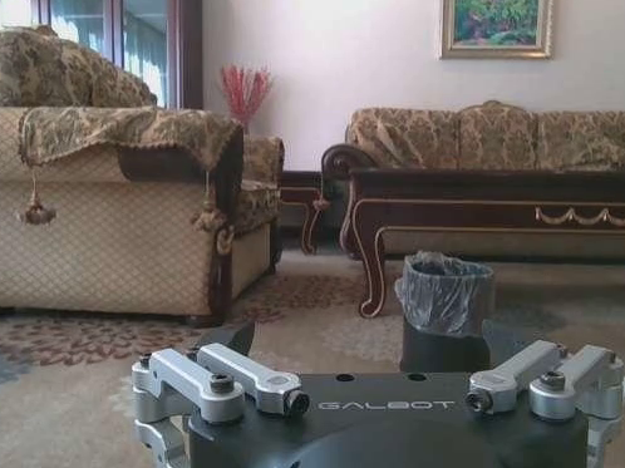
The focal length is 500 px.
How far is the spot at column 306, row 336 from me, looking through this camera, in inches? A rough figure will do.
59 in

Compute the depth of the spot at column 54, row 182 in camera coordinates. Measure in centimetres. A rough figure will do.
151 cm

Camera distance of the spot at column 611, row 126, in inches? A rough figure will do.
123 in

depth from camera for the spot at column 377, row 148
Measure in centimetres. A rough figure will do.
292 cm

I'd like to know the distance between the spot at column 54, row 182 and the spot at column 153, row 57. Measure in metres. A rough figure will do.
2.27 m

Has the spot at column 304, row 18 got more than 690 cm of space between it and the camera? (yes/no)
No

